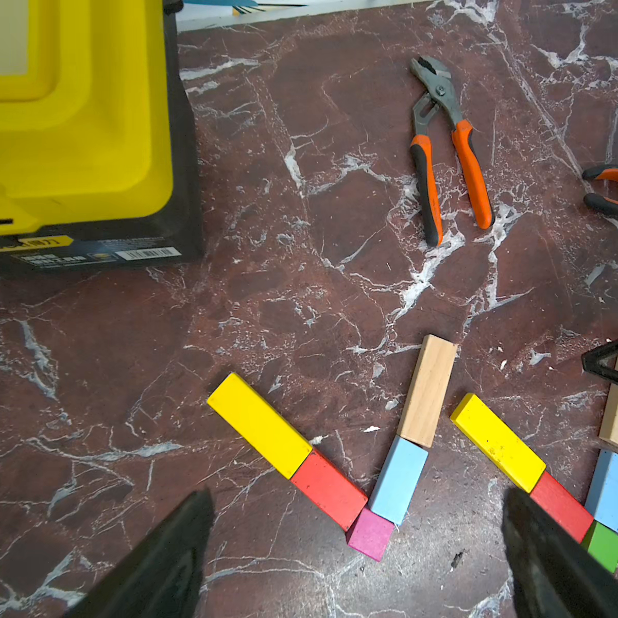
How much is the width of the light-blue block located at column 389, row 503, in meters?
~0.033 meters
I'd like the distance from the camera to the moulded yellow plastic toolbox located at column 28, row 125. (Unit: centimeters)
~13.6 centimeters
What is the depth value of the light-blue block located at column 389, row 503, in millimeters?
~289 millimeters
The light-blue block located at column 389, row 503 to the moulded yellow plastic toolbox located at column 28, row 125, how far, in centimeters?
~31.1 centimeters
